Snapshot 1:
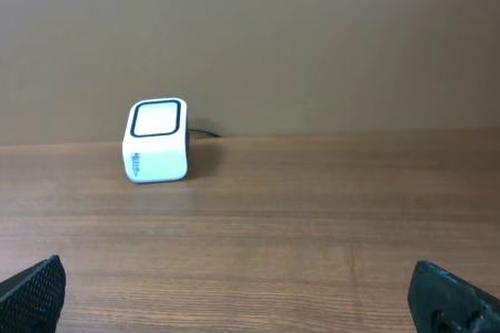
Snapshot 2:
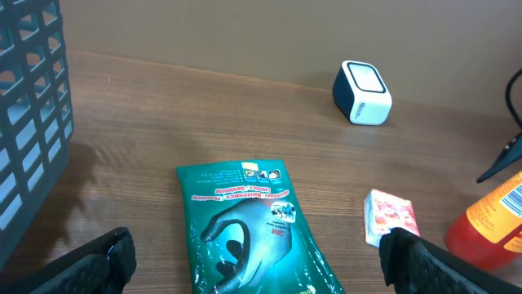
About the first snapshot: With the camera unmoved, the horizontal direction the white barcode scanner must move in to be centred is right.
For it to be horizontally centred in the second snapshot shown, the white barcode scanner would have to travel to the left.
